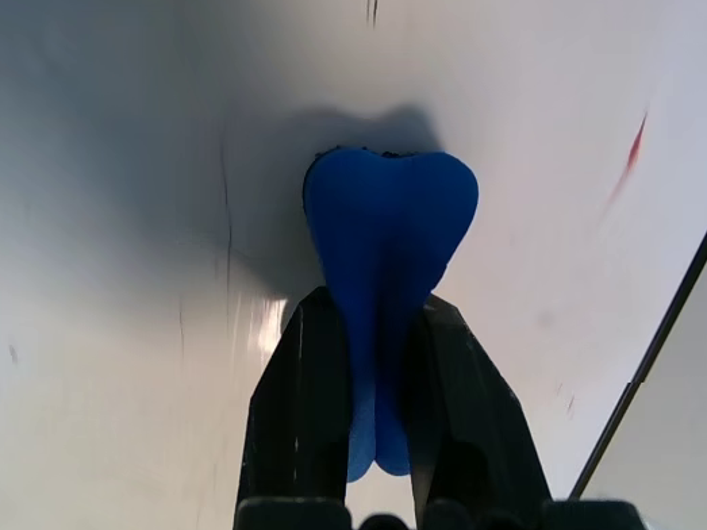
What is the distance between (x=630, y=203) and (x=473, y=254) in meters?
0.05

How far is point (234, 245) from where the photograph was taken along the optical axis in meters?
0.13

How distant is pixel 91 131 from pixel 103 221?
0.064 feet

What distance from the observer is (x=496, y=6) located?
119 millimetres

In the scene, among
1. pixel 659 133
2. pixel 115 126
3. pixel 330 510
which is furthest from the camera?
pixel 659 133

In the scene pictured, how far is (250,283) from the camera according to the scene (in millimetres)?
132

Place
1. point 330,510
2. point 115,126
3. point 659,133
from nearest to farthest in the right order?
point 330,510, point 115,126, point 659,133

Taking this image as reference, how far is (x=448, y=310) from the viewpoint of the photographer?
0.11 meters

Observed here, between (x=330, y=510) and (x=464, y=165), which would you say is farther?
(x=464, y=165)

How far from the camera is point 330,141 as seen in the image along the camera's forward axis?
0.12 metres

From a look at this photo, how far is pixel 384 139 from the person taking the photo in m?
0.12

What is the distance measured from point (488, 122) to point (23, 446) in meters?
0.14

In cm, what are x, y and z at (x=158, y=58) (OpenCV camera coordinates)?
(-3.9, -4.1, 10.4)

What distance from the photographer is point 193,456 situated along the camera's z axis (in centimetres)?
15.1

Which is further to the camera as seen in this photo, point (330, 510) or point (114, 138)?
point (114, 138)

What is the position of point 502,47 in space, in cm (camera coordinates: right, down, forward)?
(3.4, -5.0, 12.3)

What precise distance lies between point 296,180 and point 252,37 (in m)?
0.03

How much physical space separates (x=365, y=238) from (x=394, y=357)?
26mm

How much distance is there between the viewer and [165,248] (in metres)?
0.12

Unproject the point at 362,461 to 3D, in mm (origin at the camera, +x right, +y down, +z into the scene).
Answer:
(2, 42, 114)

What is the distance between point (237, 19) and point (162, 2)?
0.047 feet

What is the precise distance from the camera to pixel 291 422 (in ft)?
0.27
